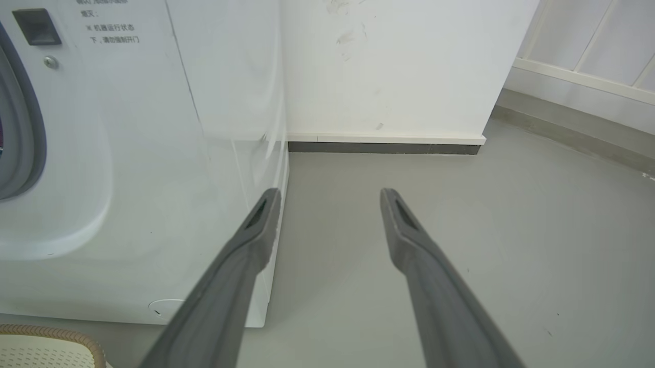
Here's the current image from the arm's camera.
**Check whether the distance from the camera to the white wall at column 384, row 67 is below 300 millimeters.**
No.

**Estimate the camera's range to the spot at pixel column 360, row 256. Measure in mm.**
579 millimeters.

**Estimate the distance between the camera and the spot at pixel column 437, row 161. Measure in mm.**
875 millimeters.

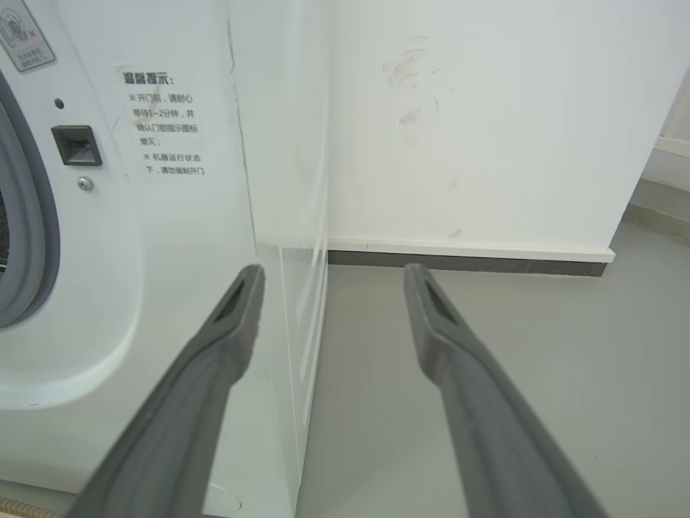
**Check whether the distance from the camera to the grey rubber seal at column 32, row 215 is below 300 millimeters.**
Yes.

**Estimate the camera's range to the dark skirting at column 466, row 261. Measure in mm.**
889 millimeters.

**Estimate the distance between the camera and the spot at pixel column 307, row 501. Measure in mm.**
472 millimeters.

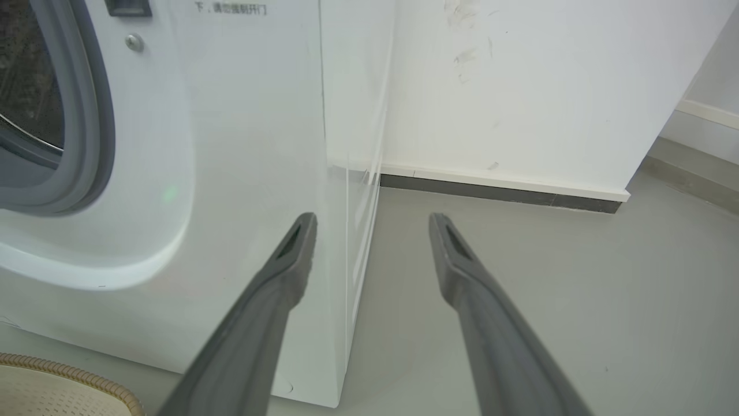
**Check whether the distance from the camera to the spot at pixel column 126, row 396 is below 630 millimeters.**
Yes.

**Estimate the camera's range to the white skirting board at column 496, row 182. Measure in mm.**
777 millimeters.

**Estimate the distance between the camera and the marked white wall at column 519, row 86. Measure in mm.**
649 millimeters.

